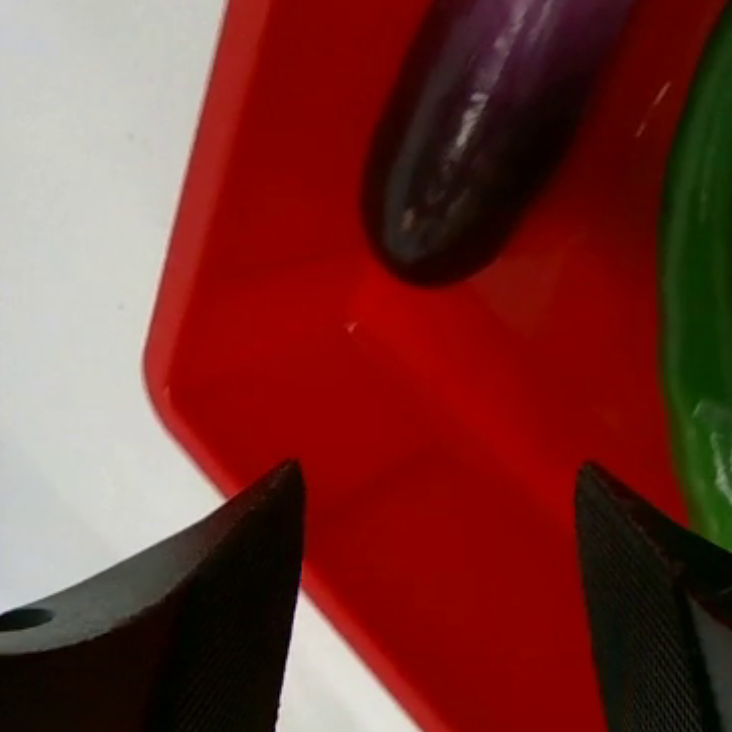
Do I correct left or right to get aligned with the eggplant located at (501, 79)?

right

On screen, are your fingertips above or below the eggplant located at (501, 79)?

below

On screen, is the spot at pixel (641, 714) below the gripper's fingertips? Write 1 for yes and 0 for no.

1

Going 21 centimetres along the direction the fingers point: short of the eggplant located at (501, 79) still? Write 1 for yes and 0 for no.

0

